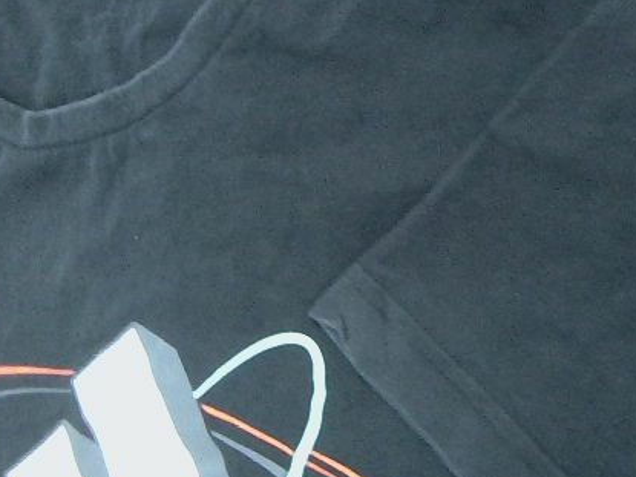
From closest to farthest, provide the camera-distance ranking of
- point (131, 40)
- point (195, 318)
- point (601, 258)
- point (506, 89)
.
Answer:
point (601, 258), point (506, 89), point (195, 318), point (131, 40)

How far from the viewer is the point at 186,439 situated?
26.3 cm

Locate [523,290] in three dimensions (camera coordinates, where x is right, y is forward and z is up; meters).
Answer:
(0.061, 0.209, -0.016)

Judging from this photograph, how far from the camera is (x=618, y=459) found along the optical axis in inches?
7.54

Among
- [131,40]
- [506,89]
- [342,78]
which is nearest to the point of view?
[506,89]

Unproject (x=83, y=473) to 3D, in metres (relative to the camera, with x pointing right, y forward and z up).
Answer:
(-0.088, 0.281, -0.089)

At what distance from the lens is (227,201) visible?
0.26m

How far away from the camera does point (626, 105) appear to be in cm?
19.4

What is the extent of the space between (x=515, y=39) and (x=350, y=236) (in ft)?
0.28

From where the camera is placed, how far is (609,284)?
0.20 meters

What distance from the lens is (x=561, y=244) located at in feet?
0.67

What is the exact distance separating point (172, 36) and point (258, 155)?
0.06 m

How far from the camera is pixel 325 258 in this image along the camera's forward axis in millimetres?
242

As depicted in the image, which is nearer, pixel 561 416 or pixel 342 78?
pixel 561 416

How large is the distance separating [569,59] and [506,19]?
2.8 cm

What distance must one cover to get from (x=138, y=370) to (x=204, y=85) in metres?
0.11

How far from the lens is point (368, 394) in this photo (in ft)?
0.77

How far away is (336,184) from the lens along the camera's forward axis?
0.24m

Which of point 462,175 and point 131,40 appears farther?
point 131,40

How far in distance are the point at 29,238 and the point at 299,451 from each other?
0.471ft

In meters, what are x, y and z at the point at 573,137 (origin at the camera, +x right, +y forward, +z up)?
(0.075, 0.202, 0.030)

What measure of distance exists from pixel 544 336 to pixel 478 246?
3.3 centimetres
